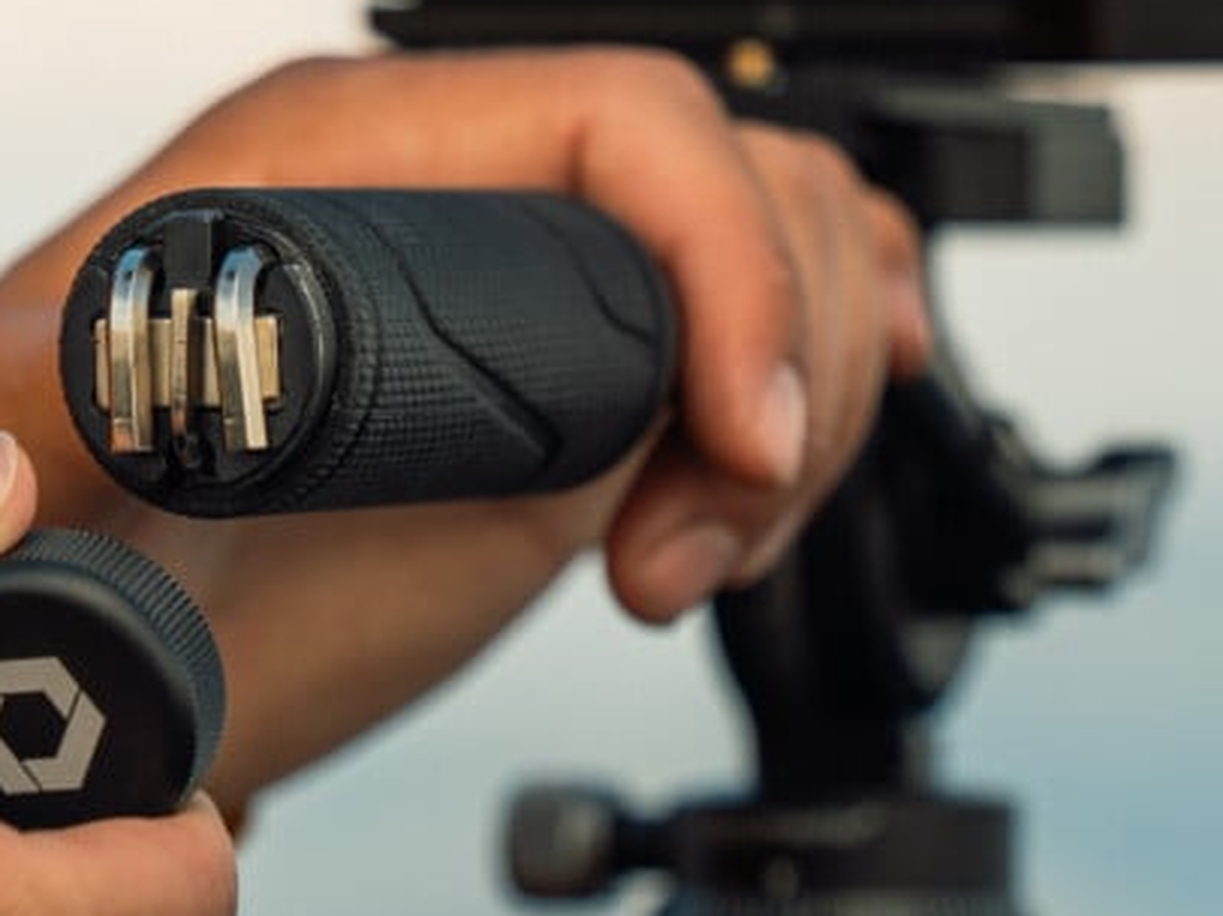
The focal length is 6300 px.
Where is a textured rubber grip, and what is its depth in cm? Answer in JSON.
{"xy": [393, 348], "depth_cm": 71.6}
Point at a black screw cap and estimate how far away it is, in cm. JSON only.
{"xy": [58, 685], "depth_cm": 66.8}
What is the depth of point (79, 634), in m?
0.664
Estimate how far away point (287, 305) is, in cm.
70.0
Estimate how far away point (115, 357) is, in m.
0.705
